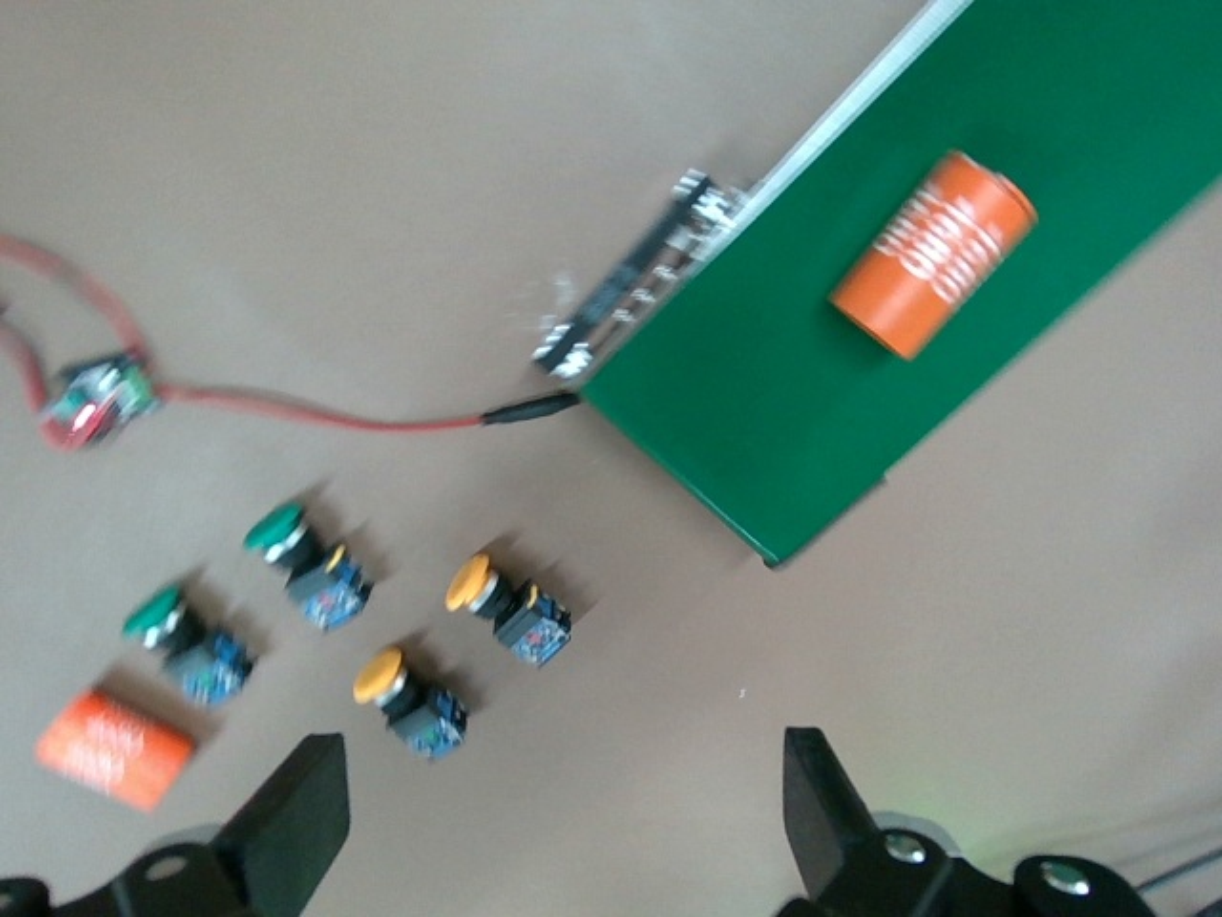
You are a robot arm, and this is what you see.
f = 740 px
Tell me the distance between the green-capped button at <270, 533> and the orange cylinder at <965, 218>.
407 millimeters.
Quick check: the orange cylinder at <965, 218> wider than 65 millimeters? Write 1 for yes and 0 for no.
0
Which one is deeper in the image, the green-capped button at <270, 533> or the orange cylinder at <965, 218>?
The green-capped button.
